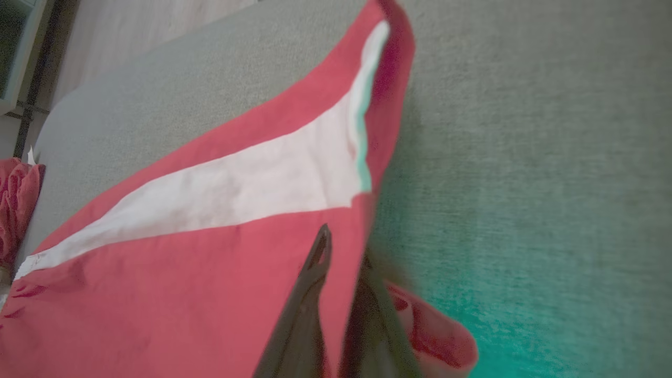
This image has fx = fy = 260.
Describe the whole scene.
A dark gripper is holding a piece of red cloth with a wide white band, which stretches across a grey surface. Another bit of red fabric is at the left edge, and a pale floor shows in the upper left corner. The lower right of the grey surface has a teal tint.
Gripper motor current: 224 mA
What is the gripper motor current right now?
The gripper motor current is 224 mA.
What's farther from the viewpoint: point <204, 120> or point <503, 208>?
Point <204, 120>
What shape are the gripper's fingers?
Long, narrow and tapered
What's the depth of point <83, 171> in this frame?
About 24.7 centimetres
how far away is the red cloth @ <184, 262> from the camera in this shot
About 13.8 centimetres
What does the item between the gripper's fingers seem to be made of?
Soft fabric
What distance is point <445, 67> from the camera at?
About 11.0 centimetres
